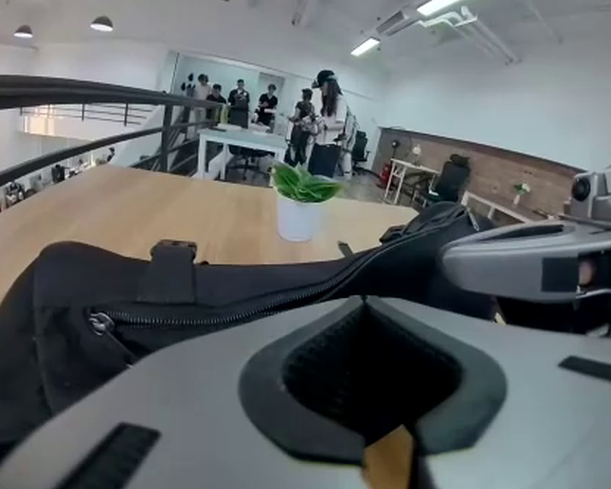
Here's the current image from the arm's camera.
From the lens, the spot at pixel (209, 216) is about 50.5 cm away.
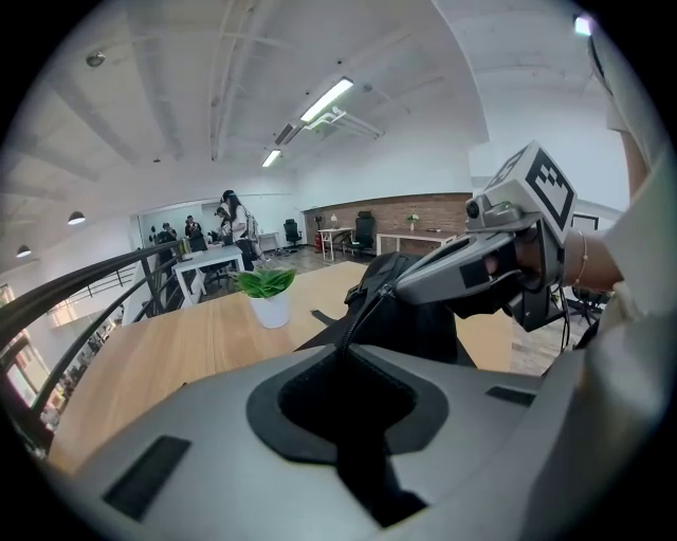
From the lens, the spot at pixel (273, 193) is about 508.3 cm away.
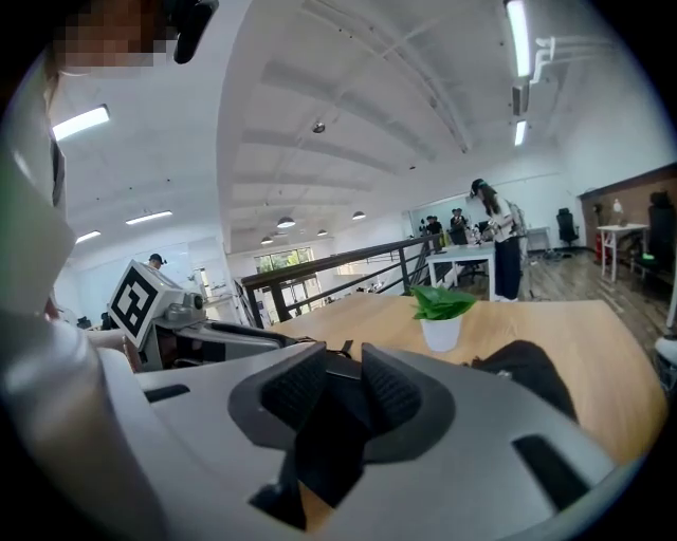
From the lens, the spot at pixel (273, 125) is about 237.2 cm away.
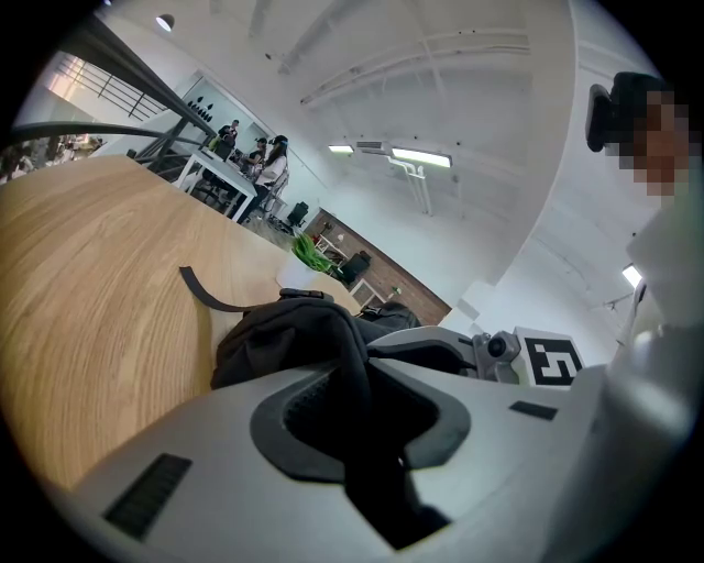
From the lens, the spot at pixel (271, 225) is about 425.5 cm away.
